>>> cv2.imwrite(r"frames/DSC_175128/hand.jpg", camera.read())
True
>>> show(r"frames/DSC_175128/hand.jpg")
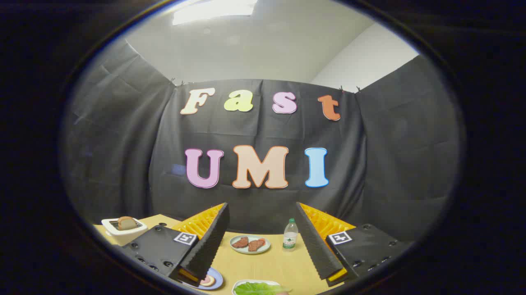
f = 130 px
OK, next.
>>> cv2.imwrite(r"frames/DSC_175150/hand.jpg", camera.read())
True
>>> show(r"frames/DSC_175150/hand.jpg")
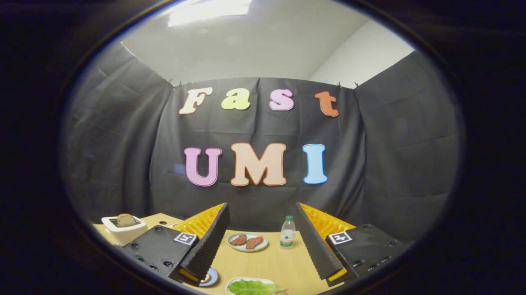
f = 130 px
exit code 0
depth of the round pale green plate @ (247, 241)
51.7 centimetres
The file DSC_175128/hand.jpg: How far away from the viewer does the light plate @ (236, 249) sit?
45.9 centimetres
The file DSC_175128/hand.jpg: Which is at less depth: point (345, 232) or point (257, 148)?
Point (345, 232)
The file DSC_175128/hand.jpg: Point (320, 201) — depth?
78.4 centimetres
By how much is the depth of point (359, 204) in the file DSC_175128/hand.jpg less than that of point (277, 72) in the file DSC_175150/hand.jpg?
123.3 centimetres
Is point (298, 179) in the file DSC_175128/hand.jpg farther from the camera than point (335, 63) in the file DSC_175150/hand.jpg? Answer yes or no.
No
